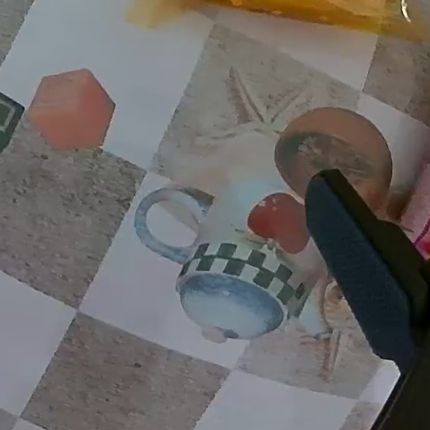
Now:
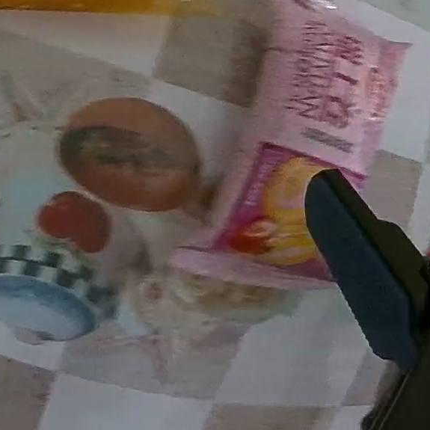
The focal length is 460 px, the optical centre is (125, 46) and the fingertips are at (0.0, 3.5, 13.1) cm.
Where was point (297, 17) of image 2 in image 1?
out of view
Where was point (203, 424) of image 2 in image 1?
[343, 422]
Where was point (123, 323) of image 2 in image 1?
[304, 322]
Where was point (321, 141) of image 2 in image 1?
out of view
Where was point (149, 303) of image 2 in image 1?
[331, 304]
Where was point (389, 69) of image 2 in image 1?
out of view
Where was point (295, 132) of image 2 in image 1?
out of view
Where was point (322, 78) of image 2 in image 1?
out of view
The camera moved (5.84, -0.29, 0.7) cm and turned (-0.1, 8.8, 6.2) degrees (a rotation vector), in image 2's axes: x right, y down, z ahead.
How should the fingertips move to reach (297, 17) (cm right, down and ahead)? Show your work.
In image 1: out of view, so can't triangulate
Estimated depth ~ 14.9 cm
Right of the camera ~ 5.9 cm
Down from the camera ~ -1.0 cm
Offset = (right, down, depth) - fingertips = (5.9, -1.0, 14.9) - (0.0, 3.5, 13.1) = (5.9, -4.5, 1.8) cm
If I closed now, would that point be between the fingertips? no
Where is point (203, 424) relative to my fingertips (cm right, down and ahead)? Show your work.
In image 1: (343, 422)
Lens distortion: too large to triangulate
Estimated depth ~ 14.0 cm
Right of the camera ~ 3.2 cm
Down from the camera ~ 15.6 cm
Offset = (right, down, depth) - fingertips = (3.2, 15.6, 14.0) - (0.0, 3.5, 13.1) = (3.2, 12.1, 0.9) cm
If I closed now, would that point be between the fingertips? no
